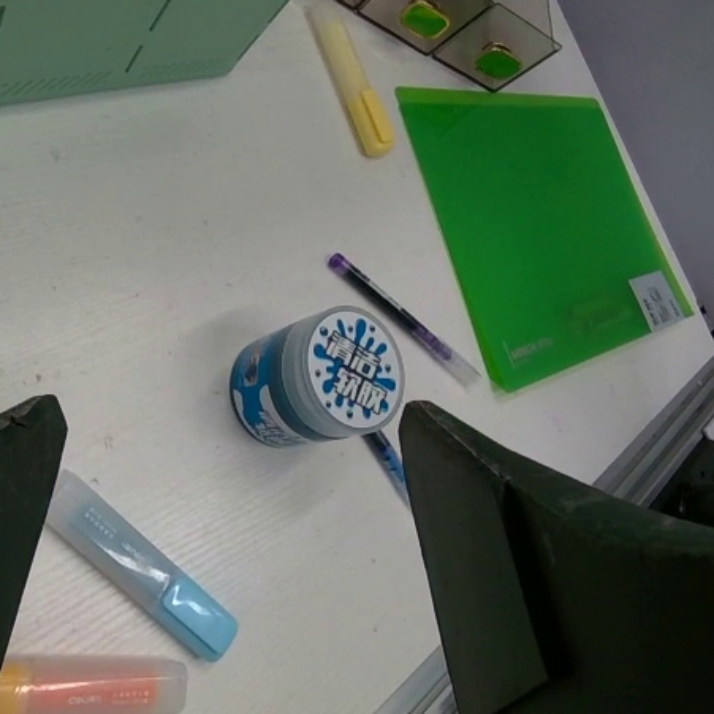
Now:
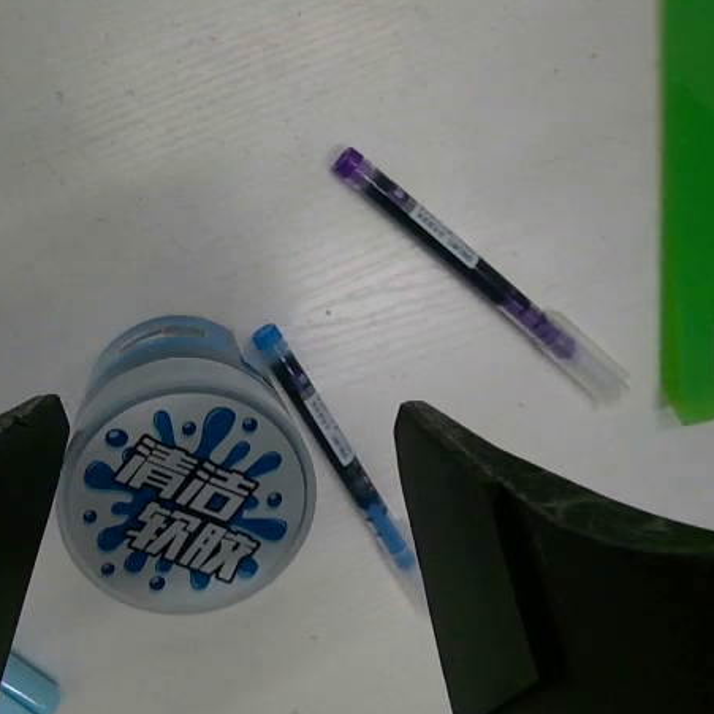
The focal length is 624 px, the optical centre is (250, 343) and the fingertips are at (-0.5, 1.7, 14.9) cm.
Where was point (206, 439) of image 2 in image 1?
[357, 334]
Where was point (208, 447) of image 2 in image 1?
[358, 338]
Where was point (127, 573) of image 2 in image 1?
[336, 407]
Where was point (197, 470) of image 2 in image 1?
[356, 351]
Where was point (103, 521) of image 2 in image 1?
[323, 376]
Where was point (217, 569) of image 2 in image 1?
[372, 406]
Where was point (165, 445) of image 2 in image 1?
[342, 336]
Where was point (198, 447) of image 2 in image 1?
[355, 338]
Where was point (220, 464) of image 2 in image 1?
[364, 348]
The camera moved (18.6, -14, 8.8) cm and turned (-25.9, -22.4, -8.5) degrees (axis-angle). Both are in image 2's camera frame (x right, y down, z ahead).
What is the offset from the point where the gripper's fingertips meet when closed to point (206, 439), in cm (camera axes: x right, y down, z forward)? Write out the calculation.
Same point in image 1: (357, 334)
Lens distortion: small
With the camera's turn undone = (357, 334) rotated by (25.9, 22.4, 8.5) degrees = (705, 40)
Parallax in x = 705 − 206 = 499 px
Pixels from centre = 705 − 250 = 455 px
Depth = (focal length × move right − pixels from centre × move ahead) / parallax = (624 × 18.6 − 455 × 8.8) / 499 = (11606.4 − 4004) / 499 = 7602.4 / 499 = 15.2 cm
Right of the camera = (x − centre x) × depth / focal length = (206 − 250) × 15.2 / 624 = -1.1 cm
Down from the camera = (y − centre y) × depth / focal length = (439 − 343) × 15.2 / 624 = 2.3 cm
From the fingertips = (right, down, depth) − fingertips = (-1.1, 2.3, 15.2) − (-0.5, 1.7, 14.9) = (-0.6, 0.6, 0.3) cm
Would the fingertips close on that exact spot? yes
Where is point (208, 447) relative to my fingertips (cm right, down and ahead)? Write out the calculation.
Same point in image 1: (358, 338)
Lens distortion: small
With the camera's turn undone = (358, 338) rotated by (25.9, 22.4, 8.5) degrees = (705, 46)
Parallax in x = 705 − 208 = 497 px
Pixels from centre = 705 − 250 = 455 px
Depth = (focal length × move right − pixels from centre × move ahead) / parallax = (624 × 18.6 − 455 × 8.8) / 497 = (11606.4 − 4004) / 497 = 7602.4 / 497 = 15.3 cm
Right of the camera = (x − centre x) × depth / focal length = (208 − 250) × 15.3 / 624 = -1.0 cm
Down from the camera = (y − centre y) × depth / focal length = (447 − 343) × 15.3 / 624 = 2.6 cm
From the fingertips = (right, down, depth) − fingertips = (-1.0, 2.6, 15.3) − (-0.5, 1.7, 14.9) = (-0.5, 0.9, 0.4) cm
Would the fingertips close on that exact spot? yes
